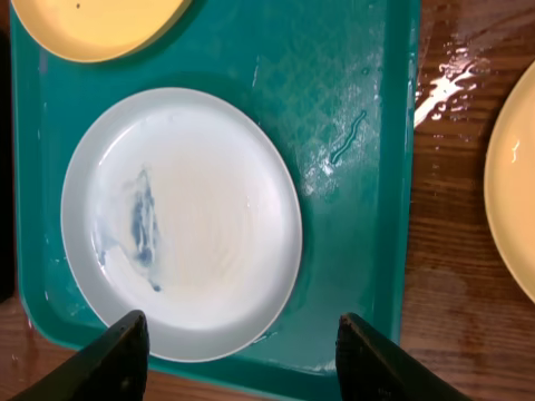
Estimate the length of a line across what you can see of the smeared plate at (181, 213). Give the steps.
True size ≈ 18.2 cm
Edge pixels: (74, 154), (289, 292)
Apparent size = √((289 − 74)² + (292 − 154)²) = 255 px
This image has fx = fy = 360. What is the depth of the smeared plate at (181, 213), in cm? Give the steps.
Distance = focal length × true size ÷ apparent size = 360 × 18.2 ÷ 255 = 25.7 cm
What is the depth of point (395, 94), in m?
0.20
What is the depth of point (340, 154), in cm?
21.9
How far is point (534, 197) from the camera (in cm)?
18.4
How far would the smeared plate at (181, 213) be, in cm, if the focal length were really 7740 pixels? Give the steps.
Distance = focal length × true size ÷ apparent size = 7740 × 18.2 ÷ 255 = 552.4 cm
